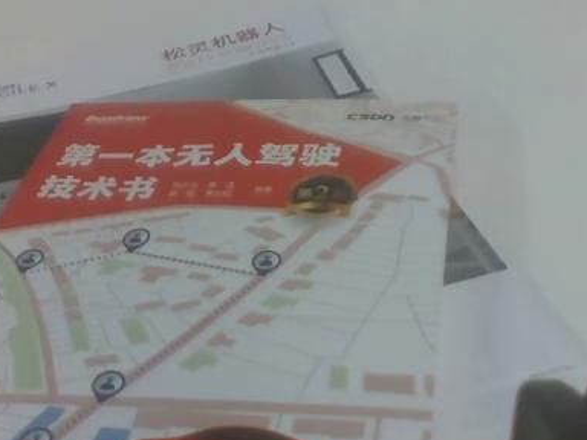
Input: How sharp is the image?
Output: It is rather soft and slightly blurry, so the smallest print is hard to read.
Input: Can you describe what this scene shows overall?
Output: A book with a red banner, white Chinese title text and a street-map illustration on its cover lies on a pale surface. It partly covers a grey-and-white printed sheet or booklet that also carries Chinese text. A dark object pokes in at the lower right corner.
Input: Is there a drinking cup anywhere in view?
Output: No, there isn't.
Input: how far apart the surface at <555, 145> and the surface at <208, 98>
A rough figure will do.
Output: It comes to 16 cm.
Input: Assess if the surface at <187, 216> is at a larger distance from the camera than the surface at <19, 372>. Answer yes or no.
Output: Yes.
